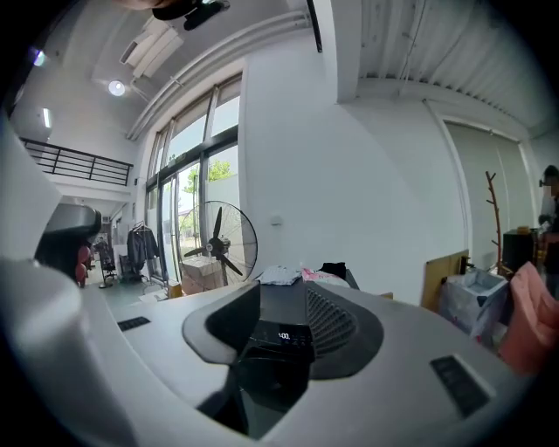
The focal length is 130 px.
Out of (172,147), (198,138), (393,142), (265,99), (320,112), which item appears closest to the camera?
(393,142)

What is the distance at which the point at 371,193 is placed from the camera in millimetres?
1109

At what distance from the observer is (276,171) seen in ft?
4.607

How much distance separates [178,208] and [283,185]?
2.660 metres

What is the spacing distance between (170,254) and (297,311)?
3.597m

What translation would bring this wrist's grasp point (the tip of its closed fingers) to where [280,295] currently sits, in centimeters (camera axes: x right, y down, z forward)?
(1.3, 33.8, 52.7)

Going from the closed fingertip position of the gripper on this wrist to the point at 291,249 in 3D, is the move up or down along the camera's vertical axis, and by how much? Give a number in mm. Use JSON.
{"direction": "down", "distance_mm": 247}

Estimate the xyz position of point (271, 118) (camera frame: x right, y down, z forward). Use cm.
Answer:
(-10.8, -129.9, 142.5)

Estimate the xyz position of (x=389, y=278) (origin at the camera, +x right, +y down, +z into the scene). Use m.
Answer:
(1.108, 0.578, 1.034)

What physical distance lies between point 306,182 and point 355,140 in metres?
0.697

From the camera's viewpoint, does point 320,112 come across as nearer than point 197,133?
Yes

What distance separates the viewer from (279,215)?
54.82 inches

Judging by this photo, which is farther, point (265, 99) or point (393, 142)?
point (265, 99)

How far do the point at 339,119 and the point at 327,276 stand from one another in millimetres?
1570

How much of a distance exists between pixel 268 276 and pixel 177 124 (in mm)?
5001

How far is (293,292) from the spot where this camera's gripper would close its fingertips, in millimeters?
643

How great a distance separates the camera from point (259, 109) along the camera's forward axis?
148.3 cm

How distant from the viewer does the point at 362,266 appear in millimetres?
1134

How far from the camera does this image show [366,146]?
1103 millimetres

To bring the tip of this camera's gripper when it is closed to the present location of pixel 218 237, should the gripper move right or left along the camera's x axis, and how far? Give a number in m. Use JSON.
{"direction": "left", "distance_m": 0.583}

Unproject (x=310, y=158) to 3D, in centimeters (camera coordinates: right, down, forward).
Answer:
(32.2, -65.2, 128.7)

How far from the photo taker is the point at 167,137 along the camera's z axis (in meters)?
2.958

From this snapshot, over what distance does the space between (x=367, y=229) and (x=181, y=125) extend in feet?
16.467

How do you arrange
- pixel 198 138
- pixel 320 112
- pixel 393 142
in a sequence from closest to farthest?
pixel 393 142, pixel 320 112, pixel 198 138

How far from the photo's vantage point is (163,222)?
9.344ft

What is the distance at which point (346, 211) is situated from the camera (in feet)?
3.898
